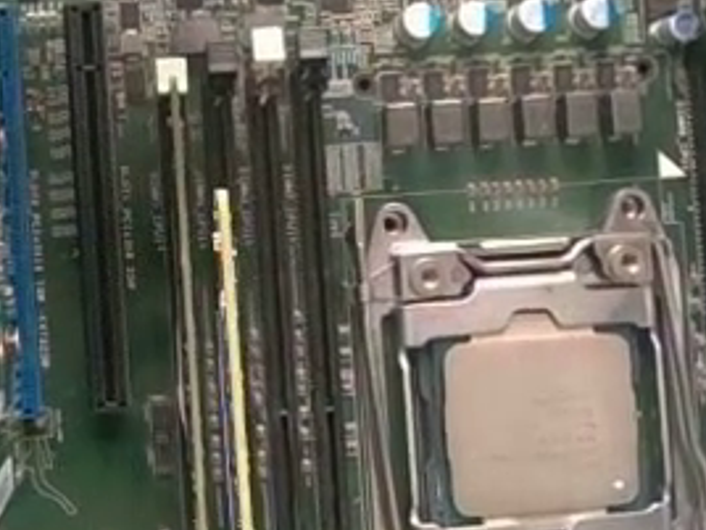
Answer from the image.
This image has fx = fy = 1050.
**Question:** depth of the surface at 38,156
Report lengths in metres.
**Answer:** 0.229

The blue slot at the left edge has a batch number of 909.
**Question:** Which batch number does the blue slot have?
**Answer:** Batch number 909

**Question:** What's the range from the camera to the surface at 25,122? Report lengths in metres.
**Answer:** 0.227

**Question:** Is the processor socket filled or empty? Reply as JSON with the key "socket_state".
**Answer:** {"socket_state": "filled"}

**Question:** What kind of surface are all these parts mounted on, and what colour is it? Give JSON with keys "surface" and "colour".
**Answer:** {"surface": "circuit board", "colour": "green"}

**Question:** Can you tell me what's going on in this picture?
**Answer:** This is a close view of a computer circuit board. A silvery processor sits in a metal frame at the lower right, with a row of grey components and round capacitors above it. To the left are long dark slots, some holding thin upright boards, and a blue slot at the edge.

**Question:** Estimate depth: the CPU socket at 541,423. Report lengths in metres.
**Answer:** 0.245

